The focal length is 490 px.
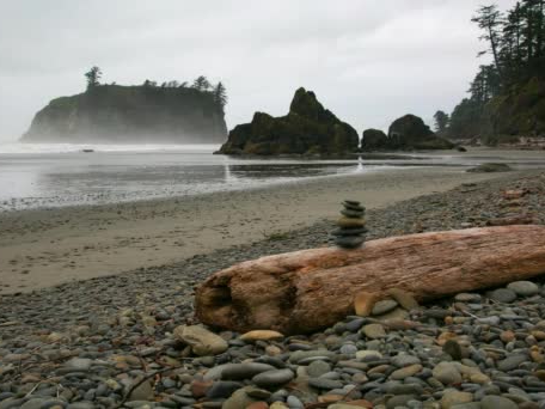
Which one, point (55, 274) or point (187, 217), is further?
point (187, 217)

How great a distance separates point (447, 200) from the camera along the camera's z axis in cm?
1348

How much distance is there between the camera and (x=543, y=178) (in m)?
15.2

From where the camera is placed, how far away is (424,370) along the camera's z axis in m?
3.00

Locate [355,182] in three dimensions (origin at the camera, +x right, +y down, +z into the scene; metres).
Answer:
(3.84, -1.02, 22.60)

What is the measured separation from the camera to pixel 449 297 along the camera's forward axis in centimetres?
443

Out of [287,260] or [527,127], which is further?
[527,127]

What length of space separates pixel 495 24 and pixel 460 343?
7831cm

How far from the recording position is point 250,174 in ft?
100.0

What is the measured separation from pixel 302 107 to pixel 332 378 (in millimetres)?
73143

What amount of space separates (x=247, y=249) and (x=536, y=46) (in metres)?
66.2

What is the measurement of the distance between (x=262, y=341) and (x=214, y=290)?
0.83 m

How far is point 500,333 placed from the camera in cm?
349

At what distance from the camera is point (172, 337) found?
14.2ft

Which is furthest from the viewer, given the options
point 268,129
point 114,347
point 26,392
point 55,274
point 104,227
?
point 268,129

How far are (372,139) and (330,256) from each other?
218 ft

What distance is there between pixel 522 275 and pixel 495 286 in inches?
11.3

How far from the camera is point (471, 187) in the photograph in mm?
16846

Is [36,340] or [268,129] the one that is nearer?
[36,340]

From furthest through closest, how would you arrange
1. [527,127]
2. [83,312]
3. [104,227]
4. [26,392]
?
[527,127], [104,227], [83,312], [26,392]

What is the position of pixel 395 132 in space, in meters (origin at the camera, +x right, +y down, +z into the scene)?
(17.85, -10.54, 71.28)

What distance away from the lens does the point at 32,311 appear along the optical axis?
6130 millimetres

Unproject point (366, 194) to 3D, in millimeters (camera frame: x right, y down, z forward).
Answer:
(3432, -373, 17892)
